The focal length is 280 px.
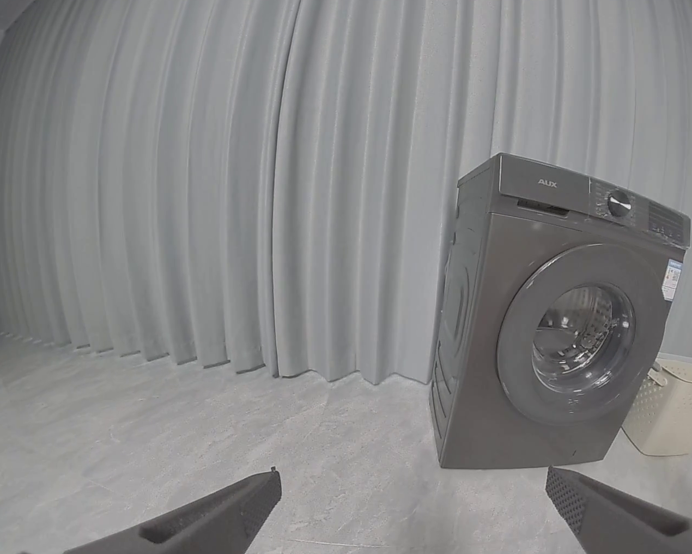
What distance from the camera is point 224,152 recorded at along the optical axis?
1049 millimetres

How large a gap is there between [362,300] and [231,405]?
65.6cm

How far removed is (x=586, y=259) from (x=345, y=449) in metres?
0.844

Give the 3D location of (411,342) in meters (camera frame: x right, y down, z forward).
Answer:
(0.268, 0.267, 1.129)

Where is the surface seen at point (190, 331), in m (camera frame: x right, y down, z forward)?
(-0.753, 0.234, 1.295)

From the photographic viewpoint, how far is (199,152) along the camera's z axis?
1.079 meters

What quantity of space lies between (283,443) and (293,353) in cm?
42.6

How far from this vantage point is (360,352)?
1182 mm

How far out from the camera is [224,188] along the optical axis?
1069mm

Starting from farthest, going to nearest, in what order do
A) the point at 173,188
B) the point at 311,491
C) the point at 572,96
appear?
the point at 173,188 > the point at 572,96 > the point at 311,491

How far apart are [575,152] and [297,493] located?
1.511m

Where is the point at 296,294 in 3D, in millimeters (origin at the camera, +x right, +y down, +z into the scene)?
(-202, 66, 1159)

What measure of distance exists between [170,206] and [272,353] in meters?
0.759

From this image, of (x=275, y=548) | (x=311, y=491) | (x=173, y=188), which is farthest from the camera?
(x=173, y=188)

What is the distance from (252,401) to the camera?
1039mm

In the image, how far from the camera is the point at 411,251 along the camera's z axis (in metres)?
1.074

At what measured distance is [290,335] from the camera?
1.163 metres

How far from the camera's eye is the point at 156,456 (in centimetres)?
72.2

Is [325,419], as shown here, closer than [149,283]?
Yes

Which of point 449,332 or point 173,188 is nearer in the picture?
point 449,332

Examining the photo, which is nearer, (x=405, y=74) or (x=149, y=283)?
(x=405, y=74)

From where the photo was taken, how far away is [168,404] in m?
0.987

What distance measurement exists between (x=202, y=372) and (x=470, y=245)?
1250 millimetres
